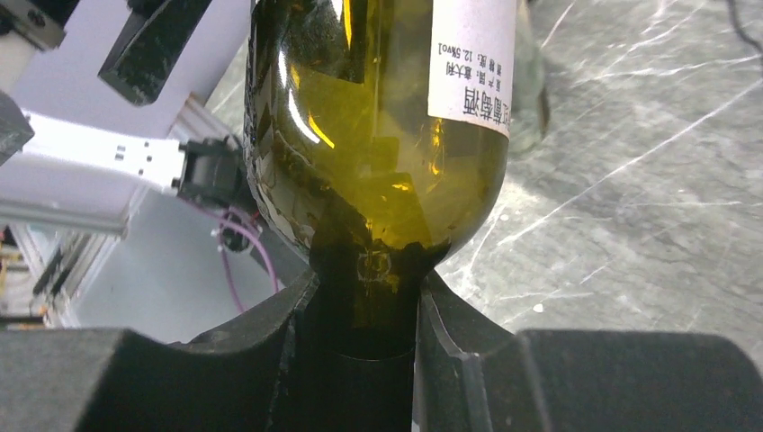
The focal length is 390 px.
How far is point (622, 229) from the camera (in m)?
0.400
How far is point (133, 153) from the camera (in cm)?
45.7
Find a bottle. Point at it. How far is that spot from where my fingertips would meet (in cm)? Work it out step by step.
Where the fingertips would meet: at (373, 263), depth ≈ 14.9 cm
Bottle: at (380, 74), depth ≈ 8.9 cm
Ahead = object depth - fingertip depth = 8.9 - 14.9 = -6.0 cm
Right of the fingertips ≈ 0.4 cm
Down from the fingertips ≈ -5.1 cm
Straight-line distance = sqrt(ahead^2 + right^2 + down^2) = sqrt((-6.0)^2 + 0.4^2 + (-5.1)^2) = 7.9 cm
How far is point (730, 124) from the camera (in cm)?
37.6
